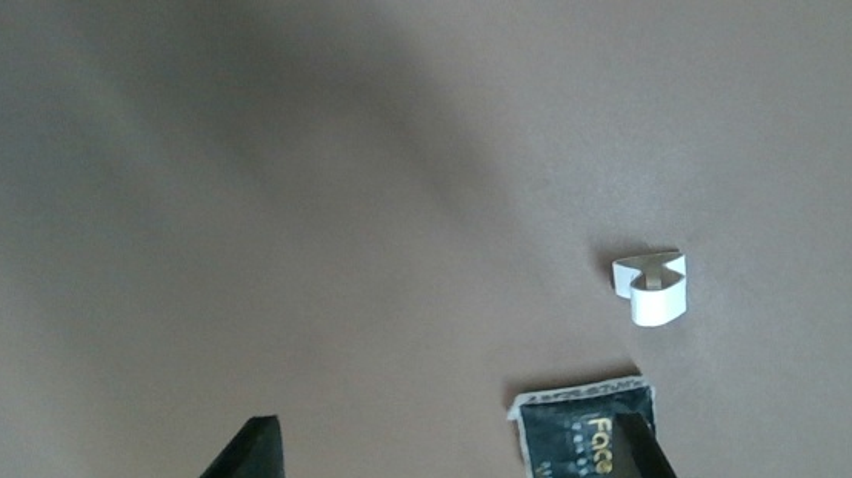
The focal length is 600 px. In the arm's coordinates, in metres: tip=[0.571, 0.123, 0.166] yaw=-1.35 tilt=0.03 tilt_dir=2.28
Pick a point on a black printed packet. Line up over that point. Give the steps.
Black printed packet: pixel (563, 423)
Where the gripper would land: (473, 277)
Gap right in the image ~ 0.049 m
Gap up in the image ~ -0.075 m
Image right, in the arm's axes = (cos(yaw), sin(yaw)) = (cos(-1.35), sin(-1.35)) = (0.219, -0.976)
Image up, in the arm's axes = (-sin(yaw), cos(yaw)) = (0.976, 0.219)
Move = gap right * image right + gap up * image up = 0.049 * (0.219, -0.976) + (-0.075) * (0.976, 0.219) = (-0.062, -0.064) m
Goal = tip + move = (0.571, 0.123) + (-0.062, -0.064) = (0.509, 0.059) m
Distance to move = sqrt((-0.062)**2 + (-0.064)**2) = 0.089 m
Lined up before moving (within 0.02 m)? 0.089 >= 0.02, so no
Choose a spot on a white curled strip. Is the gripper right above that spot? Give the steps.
White curled strip: pixel (652, 278)
Where the gripper would land: (473, 277)
Gap right in the image ~ 0.092 m
Gap up in the image ~ 0.007 m
Image right, in the arm's axes = (cos(yaw), sin(yaw)) = (cos(-1.35), sin(-1.35)) = (0.219, -0.976)
Image up, in the arm's axes = (-sin(yaw), cos(yaw)) = (0.976, 0.219)
Move = gap right * image right + gap up * image up = 0.092 * (0.219, -0.976) + 0.007 * (0.976, 0.219) = (0.027, -0.088) m
Goal = tip + move = (0.571, 0.123) + (0.027, -0.088) = (0.598, 0.035) m
Distance to move = sqrt(0.027**2 + (-0.088)**2) = 0.092 m
Lined up (within 0.02 m)? 0.092 >= 0.02, so no
